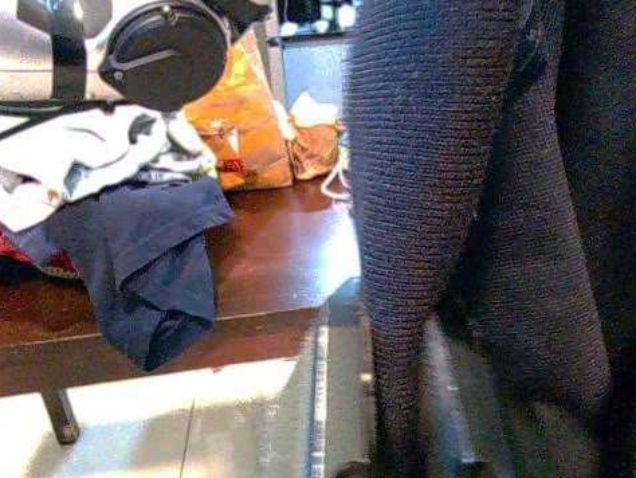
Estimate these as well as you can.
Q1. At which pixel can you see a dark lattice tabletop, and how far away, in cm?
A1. I can't answer that: there isn't a dark lattice tabletop in the photo.

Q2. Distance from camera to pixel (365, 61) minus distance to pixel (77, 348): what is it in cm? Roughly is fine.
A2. approx. -50 cm

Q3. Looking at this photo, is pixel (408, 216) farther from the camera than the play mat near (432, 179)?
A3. I can't find the play mat in this picture.

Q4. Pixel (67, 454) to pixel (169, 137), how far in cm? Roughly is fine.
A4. approx. 89 cm

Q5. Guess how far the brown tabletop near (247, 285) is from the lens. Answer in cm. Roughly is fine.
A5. approx. 65 cm

